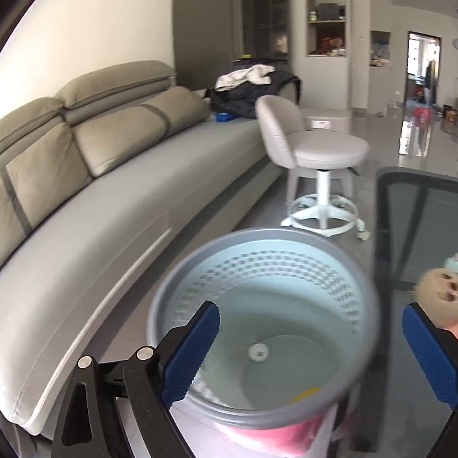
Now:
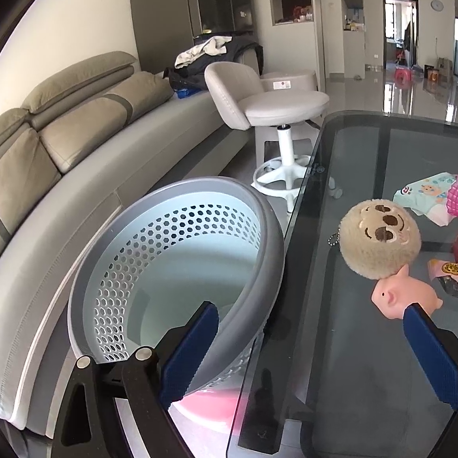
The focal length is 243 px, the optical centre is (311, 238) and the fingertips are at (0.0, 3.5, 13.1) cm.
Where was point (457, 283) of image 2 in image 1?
out of view
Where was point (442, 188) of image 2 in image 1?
out of view
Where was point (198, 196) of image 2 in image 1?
[281, 244]
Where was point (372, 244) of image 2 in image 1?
[441, 304]
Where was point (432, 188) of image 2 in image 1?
out of view
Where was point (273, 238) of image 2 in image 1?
[370, 297]
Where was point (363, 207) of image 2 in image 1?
[432, 275]
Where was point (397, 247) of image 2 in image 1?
out of view
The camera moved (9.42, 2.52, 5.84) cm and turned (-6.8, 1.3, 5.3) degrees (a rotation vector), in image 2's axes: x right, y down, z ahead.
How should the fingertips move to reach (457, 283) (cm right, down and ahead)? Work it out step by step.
Match in image 1: out of view, so can't triangulate
Depth by eye ≈ 16.3 cm
Right of the camera ≈ 11.4 cm
Down from the camera ≈ 3.6 cm
From the fingertips = (right, down, depth) - fingertips = (11.4, 3.6, 16.3) - (0.0, 3.5, 13.1) = (11.4, 0.1, 3.2) cm
Between the fingers? no
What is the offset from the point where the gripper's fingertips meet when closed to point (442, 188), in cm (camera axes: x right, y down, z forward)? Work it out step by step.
Match in image 1: out of view, so can't triangulate
Depth by eye ≈ 22.5 cm
Right of the camera ≈ 13.8 cm
Down from the camera ≈ -5.2 cm
From the fingertips = (right, down, depth) - fingertips = (13.8, -5.2, 22.5) - (0.0, 3.5, 13.1) = (13.8, -8.7, 9.4) cm
Between the fingers? no
